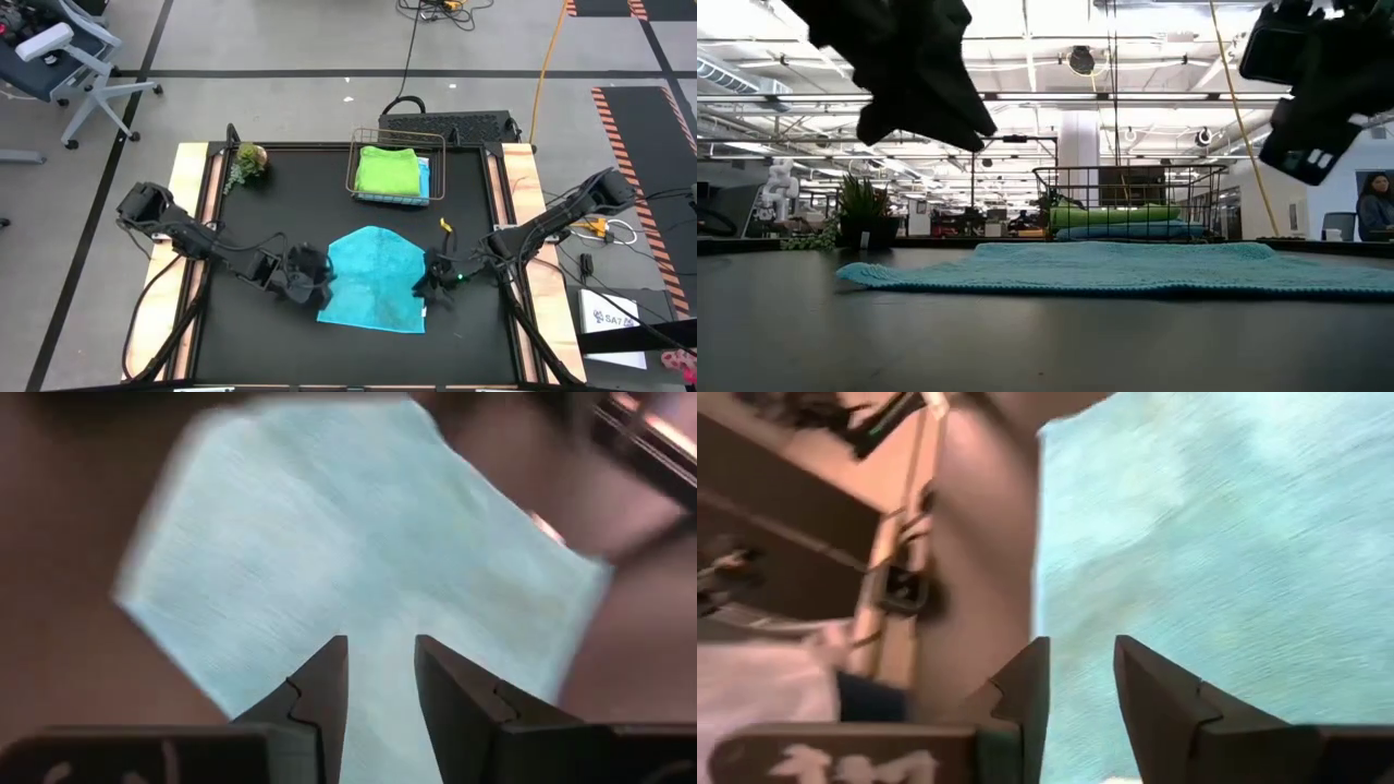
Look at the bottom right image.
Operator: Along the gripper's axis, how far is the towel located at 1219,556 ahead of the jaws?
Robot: Looks like 0.086 meters.
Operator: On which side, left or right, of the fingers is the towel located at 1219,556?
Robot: It's right for the towel located at 1219,556.
